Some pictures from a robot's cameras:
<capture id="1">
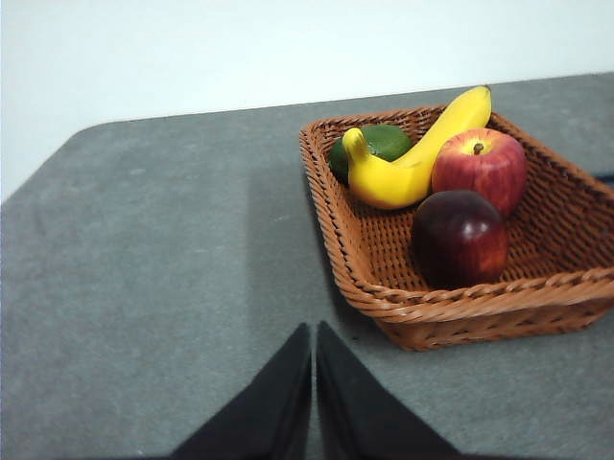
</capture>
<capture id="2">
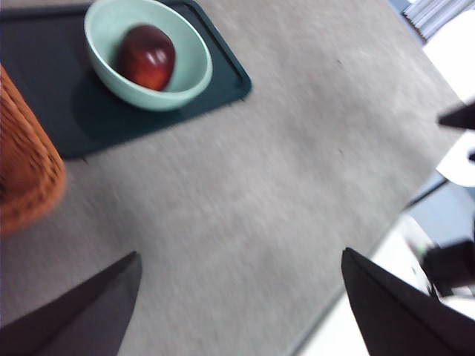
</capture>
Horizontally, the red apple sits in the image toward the left.
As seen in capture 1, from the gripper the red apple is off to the right.
